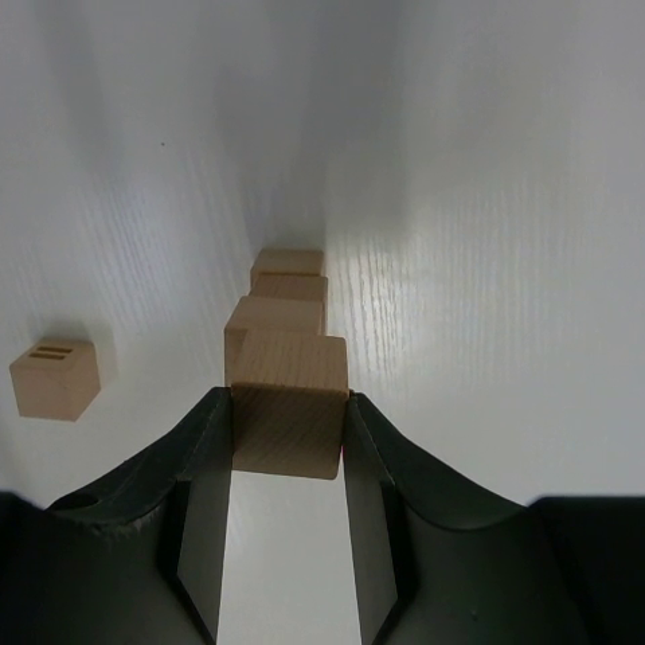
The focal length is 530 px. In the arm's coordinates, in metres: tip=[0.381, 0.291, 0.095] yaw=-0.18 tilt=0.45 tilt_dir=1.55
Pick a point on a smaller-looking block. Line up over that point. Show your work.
Smaller-looking block: at (57, 375)
Going straight down, the gripper lands at: (284, 405)
Gap right in the picture ≈ -0.117 m
Gap up in the picture ≈ -0.042 m (measured parallel to the ground, though from here the point appears above the landing spot)
Picture right, in the arm's axes = (cos(yaw), sin(yaw)) = (cos(-0.18), sin(-0.18)) = (0.984, -0.179)
Picture up, in the arm's axes = (-sin(yaw), cos(yaw)) = (0.179, 0.984)
Move = gap right · picture right + gap up · picture up = -0.117 · (0.984, -0.179) + (-0.042) · (0.179, 0.984) = (-0.123, -0.020) m
New position = tip + move = (0.381, 0.291) + (-0.123, -0.020) = (0.258, 0.271) m
Distance to move = √((-0.123)² + (-0.020)²) = 0.125 m
Lined up before moving (within 0.02 m)? 0.125 ≥ 0.02, so no
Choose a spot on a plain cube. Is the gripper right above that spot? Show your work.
Plain cube: at (274, 261)
Going straight down, the gripper lands at: (284, 405)
Gap right in the picture ≈ -0.013 m
Gap up in the picture ≈ 0.015 m
Picture right, in the arm's axes = (cos(yaw), sin(yaw)) = (cos(-0.18), sin(-0.18)) = (0.984, -0.179)
Picture up, in the arm's axes = (-sin(yaw), cos(yaw)) = (0.179, 0.984)
Move = gap right · picture right + gap up · picture up = -0.013 · (0.984, -0.179) + 0.015 · (0.179, 0.984) = (-0.010, 0.017) m
New position = tip + move = (0.381, 0.291) + (-0.010, 0.017) = (0.371, 0.308) m
Distance to move = √((-0.010)² + 0.017²) = 0.01972 m
Lined up (within 0.02 m)? 0.01972 < 0.02, so yes
